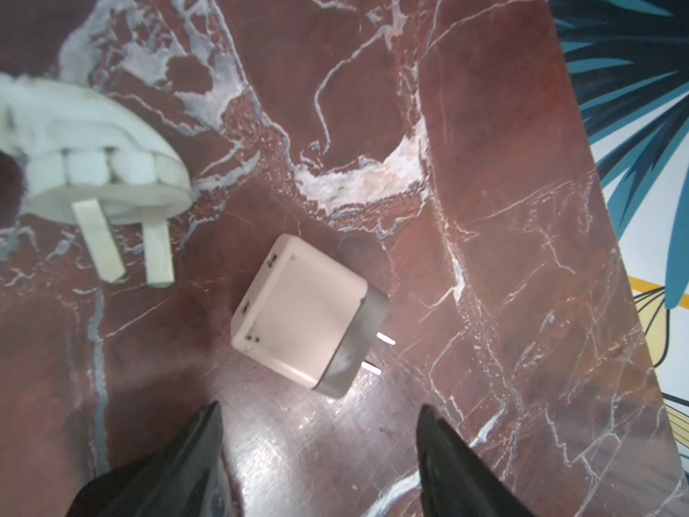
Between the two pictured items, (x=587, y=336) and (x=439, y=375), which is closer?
(x=439, y=375)

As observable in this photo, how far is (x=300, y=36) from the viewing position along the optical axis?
109 mm

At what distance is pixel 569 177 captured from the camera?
0.180m

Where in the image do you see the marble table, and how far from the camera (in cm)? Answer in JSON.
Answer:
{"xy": [512, 223], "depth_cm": 16.7}

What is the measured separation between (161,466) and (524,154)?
195mm

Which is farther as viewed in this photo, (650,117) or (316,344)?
(650,117)

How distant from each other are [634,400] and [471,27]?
0.270m

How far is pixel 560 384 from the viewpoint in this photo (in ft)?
0.665

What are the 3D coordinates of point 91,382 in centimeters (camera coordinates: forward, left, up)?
(9.5, 9.0, -4.1)

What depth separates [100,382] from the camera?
0.096 m

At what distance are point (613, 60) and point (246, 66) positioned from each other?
0.752 ft

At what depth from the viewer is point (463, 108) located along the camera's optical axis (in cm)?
14.4

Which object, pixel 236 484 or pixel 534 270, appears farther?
pixel 534 270

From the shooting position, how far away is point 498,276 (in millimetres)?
168

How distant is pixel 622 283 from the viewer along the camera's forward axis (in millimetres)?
215

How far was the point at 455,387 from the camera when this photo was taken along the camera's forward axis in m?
0.166

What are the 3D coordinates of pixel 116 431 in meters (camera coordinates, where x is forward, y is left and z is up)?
(0.100, 0.085, -0.060)

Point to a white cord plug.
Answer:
(104,178)

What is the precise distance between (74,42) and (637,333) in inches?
13.63
